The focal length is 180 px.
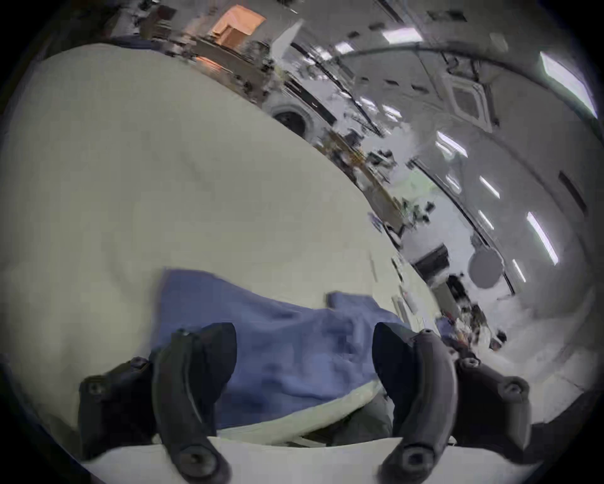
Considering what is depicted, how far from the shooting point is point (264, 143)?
0.479 meters

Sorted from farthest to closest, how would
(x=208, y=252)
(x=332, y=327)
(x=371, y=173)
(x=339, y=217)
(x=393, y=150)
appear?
(x=393, y=150) → (x=371, y=173) → (x=339, y=217) → (x=332, y=327) → (x=208, y=252)

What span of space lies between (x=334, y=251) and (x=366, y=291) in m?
0.129

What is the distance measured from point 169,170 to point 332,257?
1.089ft

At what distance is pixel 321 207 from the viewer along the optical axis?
0.500m

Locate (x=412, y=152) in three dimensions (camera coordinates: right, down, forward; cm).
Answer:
(445.3, -362.9, 580.4)

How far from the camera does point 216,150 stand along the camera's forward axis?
281 millimetres

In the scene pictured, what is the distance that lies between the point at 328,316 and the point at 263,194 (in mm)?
236

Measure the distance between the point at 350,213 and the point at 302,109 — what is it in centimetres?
114.9

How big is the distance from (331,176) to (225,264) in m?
0.798

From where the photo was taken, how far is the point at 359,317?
11.51 inches

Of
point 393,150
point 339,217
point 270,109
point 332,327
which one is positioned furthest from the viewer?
point 393,150

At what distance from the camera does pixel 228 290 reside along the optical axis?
6.59 inches

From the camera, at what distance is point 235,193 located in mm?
259

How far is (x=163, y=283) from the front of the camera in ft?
0.398

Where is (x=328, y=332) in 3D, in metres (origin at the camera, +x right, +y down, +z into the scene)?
(0.037, 0.128, 0.234)

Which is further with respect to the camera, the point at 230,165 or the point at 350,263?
the point at 350,263

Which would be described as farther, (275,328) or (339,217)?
(339,217)

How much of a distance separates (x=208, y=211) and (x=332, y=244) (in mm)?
283

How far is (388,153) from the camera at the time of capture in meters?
3.970

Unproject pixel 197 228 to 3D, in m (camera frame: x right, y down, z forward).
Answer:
(-0.117, -0.016, 0.178)

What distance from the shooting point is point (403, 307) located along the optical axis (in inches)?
20.50

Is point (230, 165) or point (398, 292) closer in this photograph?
point (230, 165)
